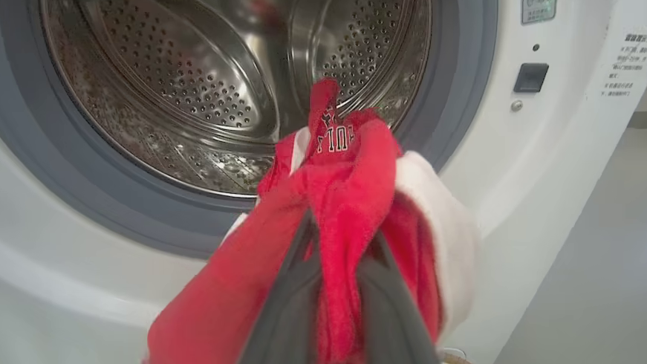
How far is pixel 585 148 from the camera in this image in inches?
11.25

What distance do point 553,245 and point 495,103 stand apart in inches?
7.27

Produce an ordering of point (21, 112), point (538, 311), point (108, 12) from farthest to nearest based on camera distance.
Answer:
point (538, 311) → point (108, 12) → point (21, 112)

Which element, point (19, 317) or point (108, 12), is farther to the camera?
point (108, 12)

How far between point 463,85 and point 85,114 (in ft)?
1.02

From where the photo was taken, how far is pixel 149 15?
538 millimetres

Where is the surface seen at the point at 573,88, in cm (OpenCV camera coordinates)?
(19.0, -7.1, 26.0)

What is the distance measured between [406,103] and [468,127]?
7.3 cm

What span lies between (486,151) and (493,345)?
30.9 cm

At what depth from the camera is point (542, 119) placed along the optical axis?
0.28m

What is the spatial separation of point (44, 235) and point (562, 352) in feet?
2.39

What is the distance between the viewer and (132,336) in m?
0.34

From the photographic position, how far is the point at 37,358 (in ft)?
1.10

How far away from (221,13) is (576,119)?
1.598ft

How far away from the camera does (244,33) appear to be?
1.834ft

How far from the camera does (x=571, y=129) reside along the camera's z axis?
27.3cm

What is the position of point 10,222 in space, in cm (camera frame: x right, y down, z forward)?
(-23.4, 3.0, 26.9)

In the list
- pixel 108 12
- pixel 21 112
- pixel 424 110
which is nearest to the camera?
pixel 21 112

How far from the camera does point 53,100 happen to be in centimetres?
25.9

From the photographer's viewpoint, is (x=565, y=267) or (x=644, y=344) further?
(x=565, y=267)

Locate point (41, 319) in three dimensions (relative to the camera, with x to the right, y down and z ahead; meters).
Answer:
(-0.239, 0.117, 0.306)

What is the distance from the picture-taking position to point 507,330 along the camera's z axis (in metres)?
0.45

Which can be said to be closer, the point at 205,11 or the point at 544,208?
the point at 544,208
